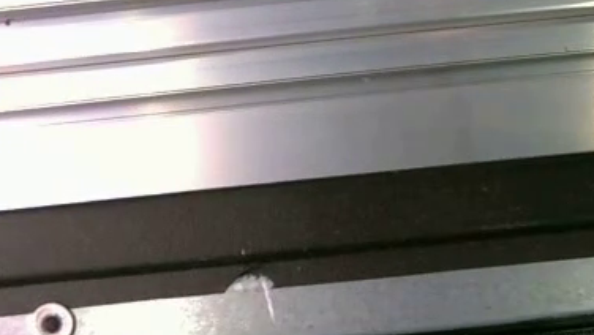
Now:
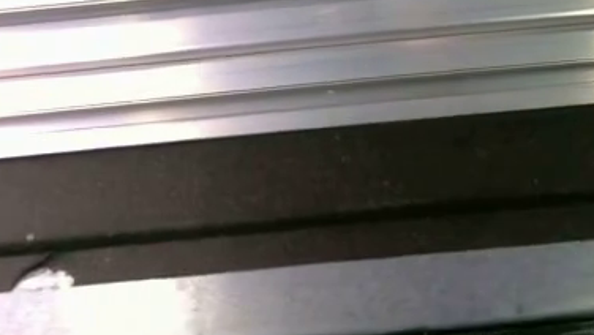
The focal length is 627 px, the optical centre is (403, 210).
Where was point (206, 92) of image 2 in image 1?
[249, 81]
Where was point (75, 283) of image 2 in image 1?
[274, 287]
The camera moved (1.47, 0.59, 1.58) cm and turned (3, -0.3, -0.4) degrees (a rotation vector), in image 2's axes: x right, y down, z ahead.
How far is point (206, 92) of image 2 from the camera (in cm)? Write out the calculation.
Match in image 1: (249, 81)
Lens distortion: small
Without the rotation = (249, 81) rotated by (-3, 0.3, 0.4) degrees = (255, 114)
Disparity in x = 255 - 206 = 49 px
Pixels from centre = 255 - 403 = -148 px
Depth = (focal length * move right - pixels from centre * move ahead) / disparity = (627 * 1.47 - (-148) * 1.58) / 49 = (921.69 - (-233.84)) / 49 = 1155.53 / 49 = 23.6 cm
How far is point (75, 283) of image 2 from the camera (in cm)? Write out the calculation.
Match in image 1: (274, 287)
Lens distortion: small
Without the rotation = (274, 287) rotated by (-3, 0.3, 0.4) degrees = (276, 320)
Disparity in x = 276 - 75 = 201 px
Pixels from centre = 276 - 403 = -127 px
Depth = (focal length * move right - pixels from centre * move ahead) / disparity = (627 * 1.47 - (-127) * 1.58) / 201 = (921.69 - (-200.66)) / 201 = 1122.35 / 201 = 5.6 cm
